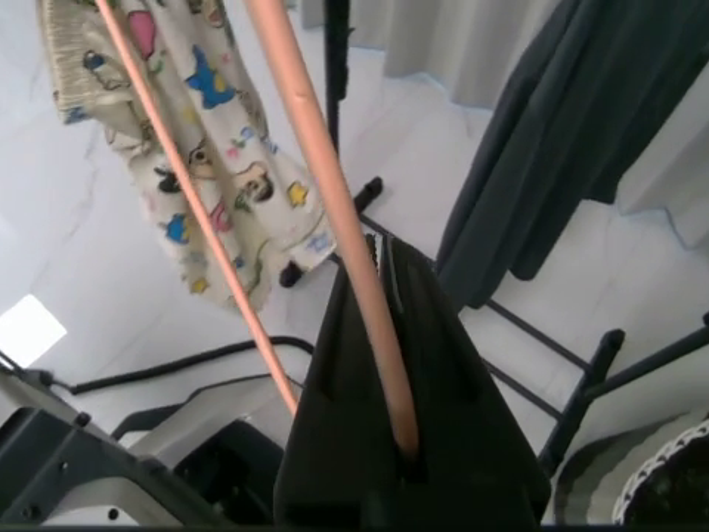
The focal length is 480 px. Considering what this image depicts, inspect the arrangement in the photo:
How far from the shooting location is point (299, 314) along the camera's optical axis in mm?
1170

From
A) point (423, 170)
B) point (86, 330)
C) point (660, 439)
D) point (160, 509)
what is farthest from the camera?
point (423, 170)

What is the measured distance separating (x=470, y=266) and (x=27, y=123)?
1467mm

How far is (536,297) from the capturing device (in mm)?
1227

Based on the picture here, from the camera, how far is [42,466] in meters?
0.339

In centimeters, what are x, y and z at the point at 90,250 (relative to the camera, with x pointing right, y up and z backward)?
(-69.4, 4.1, -122.2)

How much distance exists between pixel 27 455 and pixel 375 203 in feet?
3.600

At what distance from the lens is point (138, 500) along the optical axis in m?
0.325

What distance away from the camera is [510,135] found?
1.454 feet

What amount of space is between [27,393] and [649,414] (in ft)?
4.014

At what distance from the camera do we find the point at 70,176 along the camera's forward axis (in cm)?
132.7

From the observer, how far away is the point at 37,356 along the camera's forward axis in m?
1.077

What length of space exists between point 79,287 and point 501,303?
1.067 m

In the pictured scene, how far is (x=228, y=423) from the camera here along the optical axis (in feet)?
2.629

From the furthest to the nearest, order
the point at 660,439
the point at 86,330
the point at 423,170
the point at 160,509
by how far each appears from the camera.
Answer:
1. the point at 423,170
2. the point at 86,330
3. the point at 660,439
4. the point at 160,509

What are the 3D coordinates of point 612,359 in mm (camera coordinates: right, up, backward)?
(615, -224, -1145)

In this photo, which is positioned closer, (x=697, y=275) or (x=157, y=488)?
(x=157, y=488)

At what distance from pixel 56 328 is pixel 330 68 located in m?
0.887

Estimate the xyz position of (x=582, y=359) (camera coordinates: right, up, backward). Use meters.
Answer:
(0.548, -0.226, -1.153)

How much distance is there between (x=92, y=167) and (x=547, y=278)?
1307 mm

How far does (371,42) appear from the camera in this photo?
161.0cm

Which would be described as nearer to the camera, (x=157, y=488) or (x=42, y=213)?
(x=157, y=488)
